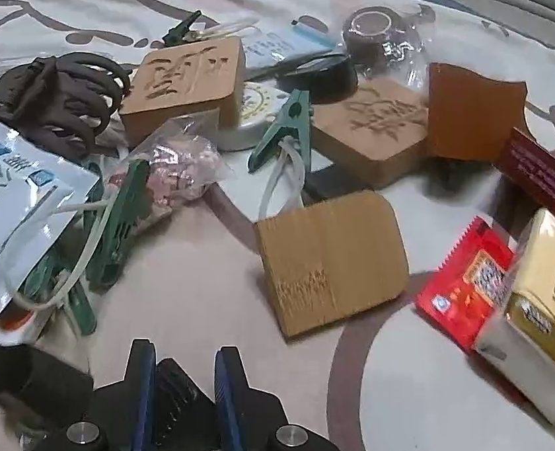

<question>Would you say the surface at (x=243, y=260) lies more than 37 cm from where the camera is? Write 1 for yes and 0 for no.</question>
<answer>0</answer>
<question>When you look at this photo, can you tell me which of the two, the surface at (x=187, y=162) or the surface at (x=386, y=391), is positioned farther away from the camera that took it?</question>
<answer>the surface at (x=187, y=162)</answer>
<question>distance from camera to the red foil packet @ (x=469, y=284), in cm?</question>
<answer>approx. 15.5 cm</answer>
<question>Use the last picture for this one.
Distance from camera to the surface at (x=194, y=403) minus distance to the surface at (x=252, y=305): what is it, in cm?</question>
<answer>approx. -4.1 cm</answer>
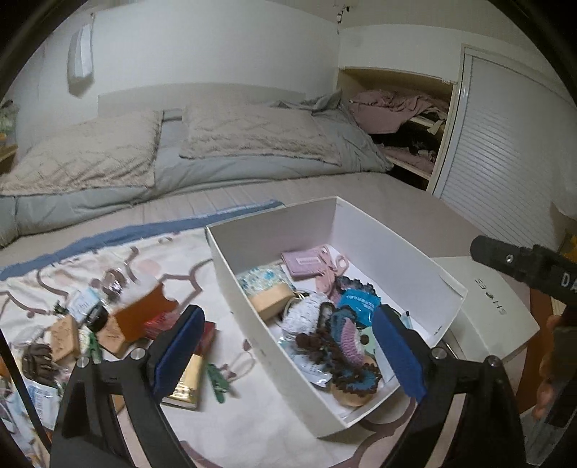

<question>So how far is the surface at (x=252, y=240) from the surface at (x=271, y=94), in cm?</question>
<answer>approx. 106.7 cm</answer>
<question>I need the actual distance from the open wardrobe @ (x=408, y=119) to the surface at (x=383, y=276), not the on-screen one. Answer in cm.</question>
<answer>approx. 95.8 cm</answer>
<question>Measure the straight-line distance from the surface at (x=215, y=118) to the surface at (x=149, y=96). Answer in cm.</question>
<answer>approx. 40.7 cm</answer>
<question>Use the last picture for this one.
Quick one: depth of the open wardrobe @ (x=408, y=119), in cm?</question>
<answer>approx. 86.2 cm</answer>
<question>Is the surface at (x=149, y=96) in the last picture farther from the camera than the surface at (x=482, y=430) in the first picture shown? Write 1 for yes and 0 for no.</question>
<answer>1</answer>
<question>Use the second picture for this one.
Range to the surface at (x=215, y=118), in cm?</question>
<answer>approx. 73.2 cm</answer>
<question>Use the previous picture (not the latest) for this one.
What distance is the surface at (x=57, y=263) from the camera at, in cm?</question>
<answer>approx. 13.3 cm</answer>
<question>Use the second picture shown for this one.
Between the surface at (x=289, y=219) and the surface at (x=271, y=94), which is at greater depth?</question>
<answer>the surface at (x=271, y=94)</answer>
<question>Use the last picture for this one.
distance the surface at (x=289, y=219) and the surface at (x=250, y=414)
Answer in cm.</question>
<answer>approx. 31.2 cm</answer>
